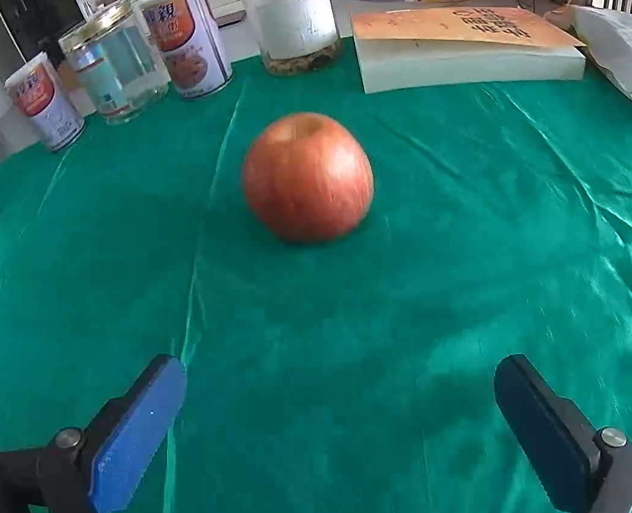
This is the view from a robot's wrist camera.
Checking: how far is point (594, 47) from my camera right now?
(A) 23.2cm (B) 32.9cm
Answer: (A)
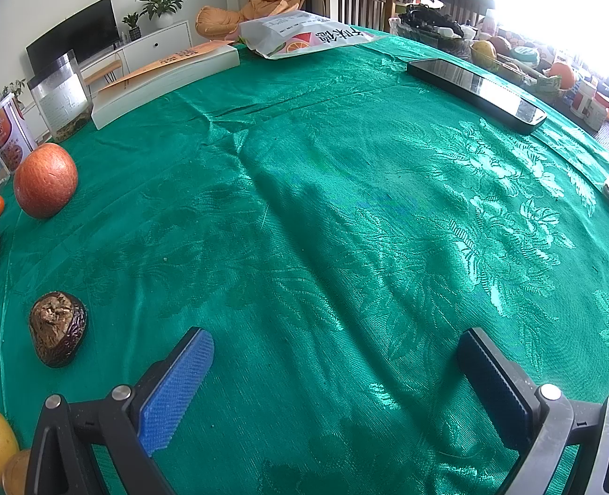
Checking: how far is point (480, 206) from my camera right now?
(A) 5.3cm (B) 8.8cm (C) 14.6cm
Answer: (C)
